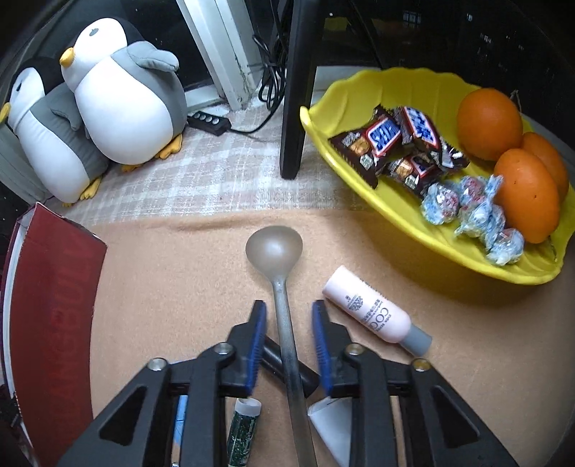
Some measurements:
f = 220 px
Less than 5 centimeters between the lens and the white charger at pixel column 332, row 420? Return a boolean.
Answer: false
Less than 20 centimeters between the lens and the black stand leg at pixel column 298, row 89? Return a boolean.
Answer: true
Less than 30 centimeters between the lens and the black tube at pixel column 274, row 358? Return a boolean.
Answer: true
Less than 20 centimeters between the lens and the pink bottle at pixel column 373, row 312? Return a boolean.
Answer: true
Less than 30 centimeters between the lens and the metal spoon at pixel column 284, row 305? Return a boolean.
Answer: true
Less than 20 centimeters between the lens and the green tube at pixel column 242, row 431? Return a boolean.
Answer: true
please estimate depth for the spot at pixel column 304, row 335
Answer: The picture puts the spot at pixel column 304, row 335 at a depth of 12.7 centimeters.
